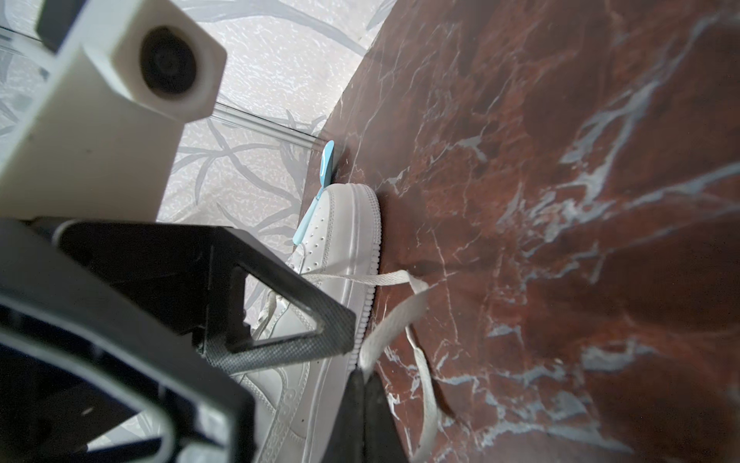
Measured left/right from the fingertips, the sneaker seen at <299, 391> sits 4.5 cm to the left.
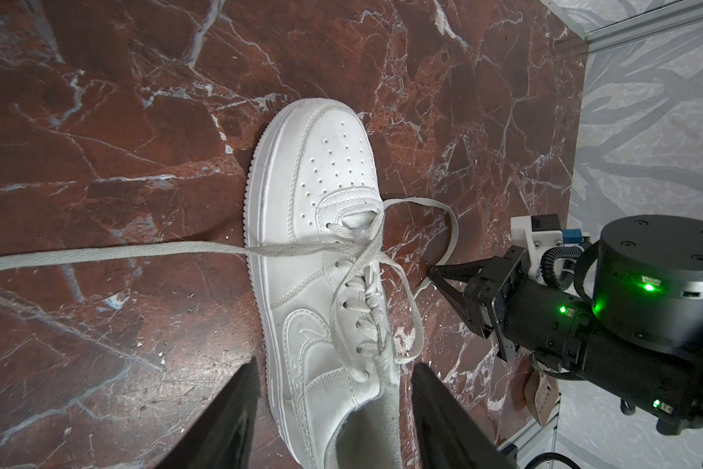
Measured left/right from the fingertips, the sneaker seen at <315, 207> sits 1.1 cm to the left.
